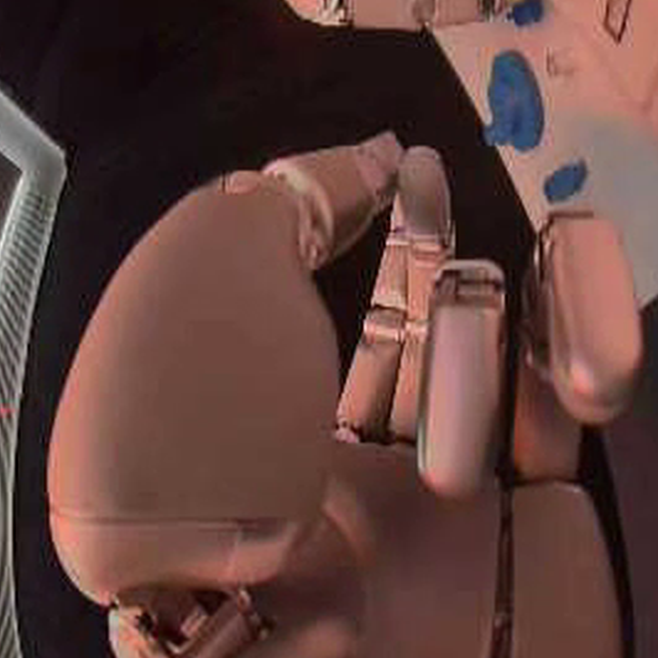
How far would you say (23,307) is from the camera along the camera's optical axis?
114.5 centimetres

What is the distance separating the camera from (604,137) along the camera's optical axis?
0.440ft

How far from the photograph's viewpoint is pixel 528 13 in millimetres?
143

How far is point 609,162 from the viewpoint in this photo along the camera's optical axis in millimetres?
138

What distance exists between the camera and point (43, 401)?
3.494 ft

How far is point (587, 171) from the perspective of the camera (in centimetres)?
16.4

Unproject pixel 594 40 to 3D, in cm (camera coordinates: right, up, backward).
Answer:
(13.0, 10.3, -10.6)

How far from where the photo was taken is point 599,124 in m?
0.134

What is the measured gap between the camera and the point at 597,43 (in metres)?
0.106

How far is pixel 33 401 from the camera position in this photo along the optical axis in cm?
108.3
